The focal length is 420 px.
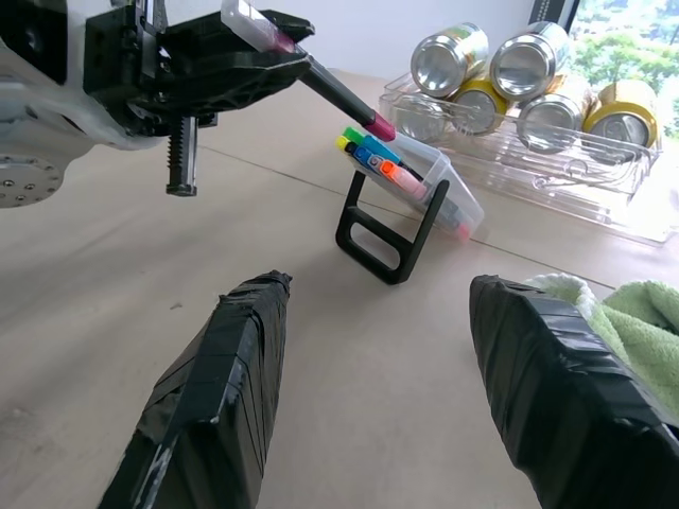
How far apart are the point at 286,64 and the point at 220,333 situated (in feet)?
0.51

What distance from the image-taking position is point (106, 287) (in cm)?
31.5

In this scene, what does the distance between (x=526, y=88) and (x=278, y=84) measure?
0.30m

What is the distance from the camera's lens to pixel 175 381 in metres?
0.06

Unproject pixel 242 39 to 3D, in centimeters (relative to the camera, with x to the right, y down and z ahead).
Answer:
(-4.1, -9.6, 18.7)

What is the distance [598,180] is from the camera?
403 mm

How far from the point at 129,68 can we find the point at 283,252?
0.658 feet

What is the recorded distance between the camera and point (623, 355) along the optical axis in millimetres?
233

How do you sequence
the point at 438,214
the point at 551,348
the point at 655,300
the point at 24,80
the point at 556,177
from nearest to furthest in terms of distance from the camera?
the point at 551,348, the point at 24,80, the point at 655,300, the point at 438,214, the point at 556,177

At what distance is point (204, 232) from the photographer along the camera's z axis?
0.38 m

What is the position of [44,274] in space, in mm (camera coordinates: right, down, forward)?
(-226, 16, 323)

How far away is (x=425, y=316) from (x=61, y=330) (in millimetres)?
253

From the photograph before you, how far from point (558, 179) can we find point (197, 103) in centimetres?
36.7

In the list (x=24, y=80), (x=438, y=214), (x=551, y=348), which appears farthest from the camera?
(x=438, y=214)

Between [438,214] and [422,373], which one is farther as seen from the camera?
[438,214]

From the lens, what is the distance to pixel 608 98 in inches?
15.76

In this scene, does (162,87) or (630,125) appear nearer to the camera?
(162,87)

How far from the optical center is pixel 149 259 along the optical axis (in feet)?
1.13

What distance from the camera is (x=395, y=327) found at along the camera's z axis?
0.968ft

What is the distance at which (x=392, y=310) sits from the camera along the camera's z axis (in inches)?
12.13

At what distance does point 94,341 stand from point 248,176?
0.796ft

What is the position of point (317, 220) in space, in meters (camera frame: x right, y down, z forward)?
(-0.016, -0.031, 0.398)
